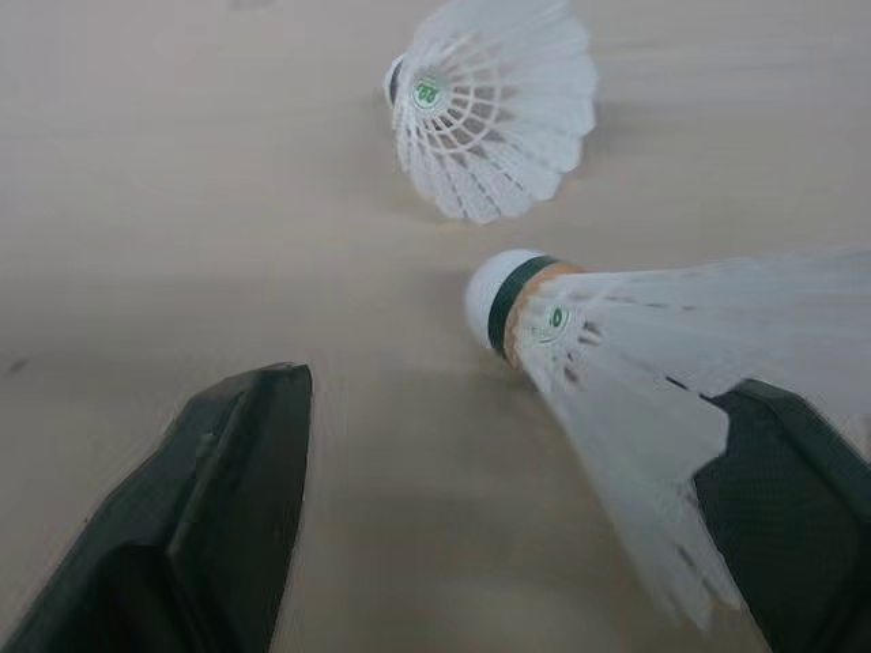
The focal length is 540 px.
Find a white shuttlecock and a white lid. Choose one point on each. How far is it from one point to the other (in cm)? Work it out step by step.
White shuttlecock: at (491, 89), depth ≈ 16.3 cm
White lid: at (482, 289), depth ≈ 11.2 cm
Gap across the image ≈ 6.5 cm
Depth gap = 16.3 - 11.2 = 5.1 cm
Straight-line distance = √(gap across the image² + depth gap²) = √(6.5² + 5.1²) = 8.3 cm
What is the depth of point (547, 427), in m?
0.11
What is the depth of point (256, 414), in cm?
7.1
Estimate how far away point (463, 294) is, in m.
0.13
